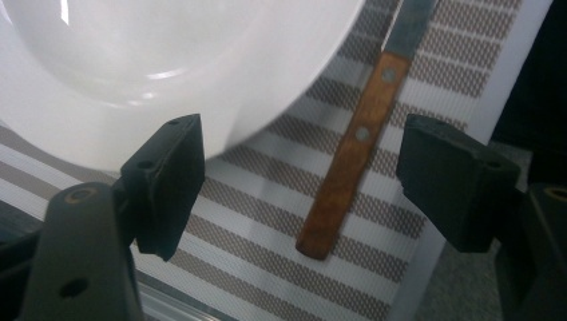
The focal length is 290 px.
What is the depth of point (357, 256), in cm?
13.7
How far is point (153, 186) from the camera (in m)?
0.073
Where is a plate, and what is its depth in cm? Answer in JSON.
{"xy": [117, 66], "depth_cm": 13.9}
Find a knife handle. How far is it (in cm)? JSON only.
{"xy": [337, 190], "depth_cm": 12.8}
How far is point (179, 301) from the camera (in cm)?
15.8
